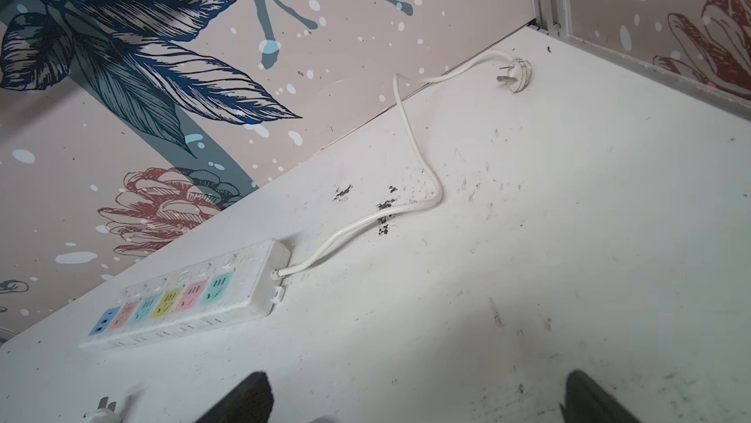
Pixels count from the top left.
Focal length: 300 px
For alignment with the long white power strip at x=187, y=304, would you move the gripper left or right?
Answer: Left
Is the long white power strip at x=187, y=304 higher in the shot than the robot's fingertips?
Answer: Yes
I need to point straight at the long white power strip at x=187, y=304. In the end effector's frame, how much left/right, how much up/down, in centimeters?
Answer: Left 25.0 centimeters; down 14.2 centimeters
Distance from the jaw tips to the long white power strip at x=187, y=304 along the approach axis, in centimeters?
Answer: 19.2 centimeters
